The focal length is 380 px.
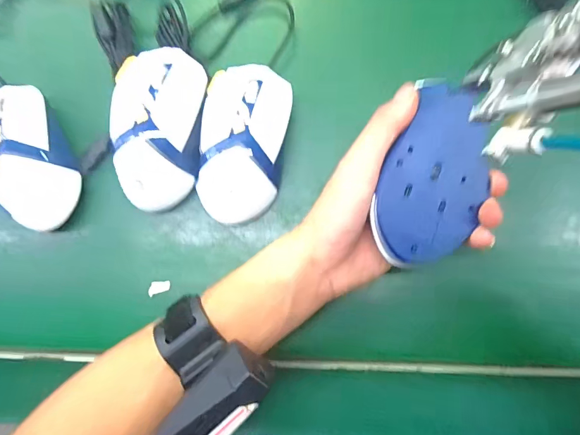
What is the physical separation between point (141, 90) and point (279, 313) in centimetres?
19.1

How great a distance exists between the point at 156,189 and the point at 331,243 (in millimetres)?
143

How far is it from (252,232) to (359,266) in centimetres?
9.4

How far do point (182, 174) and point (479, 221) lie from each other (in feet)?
0.705

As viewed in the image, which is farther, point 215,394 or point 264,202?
point 264,202

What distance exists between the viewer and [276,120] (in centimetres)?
29.2

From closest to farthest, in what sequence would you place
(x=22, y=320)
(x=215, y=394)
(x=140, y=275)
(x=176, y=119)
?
(x=215, y=394) → (x=176, y=119) → (x=140, y=275) → (x=22, y=320)

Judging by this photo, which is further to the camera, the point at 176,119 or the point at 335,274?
the point at 176,119

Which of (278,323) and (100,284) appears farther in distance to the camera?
(100,284)

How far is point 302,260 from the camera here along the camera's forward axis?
246 mm

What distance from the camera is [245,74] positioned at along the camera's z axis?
301mm

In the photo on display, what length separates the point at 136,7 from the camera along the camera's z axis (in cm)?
33.2

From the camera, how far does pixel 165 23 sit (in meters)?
0.330

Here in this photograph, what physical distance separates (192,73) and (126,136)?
70 millimetres

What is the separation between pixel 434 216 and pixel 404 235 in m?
0.024

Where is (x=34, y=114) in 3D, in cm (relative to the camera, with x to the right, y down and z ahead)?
(-20.8, -8.4, 31.0)

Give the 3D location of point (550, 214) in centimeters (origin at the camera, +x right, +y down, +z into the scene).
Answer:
(21.7, -0.3, 32.3)

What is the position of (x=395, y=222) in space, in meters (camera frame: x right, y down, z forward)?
(0.064, 0.003, 0.235)

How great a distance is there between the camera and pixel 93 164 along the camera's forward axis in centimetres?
32.2

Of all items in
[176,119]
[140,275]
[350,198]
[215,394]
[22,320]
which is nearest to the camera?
[215,394]

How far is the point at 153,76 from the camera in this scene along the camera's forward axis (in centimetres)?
28.8

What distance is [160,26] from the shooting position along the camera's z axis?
0.332m

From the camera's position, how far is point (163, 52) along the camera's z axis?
295mm
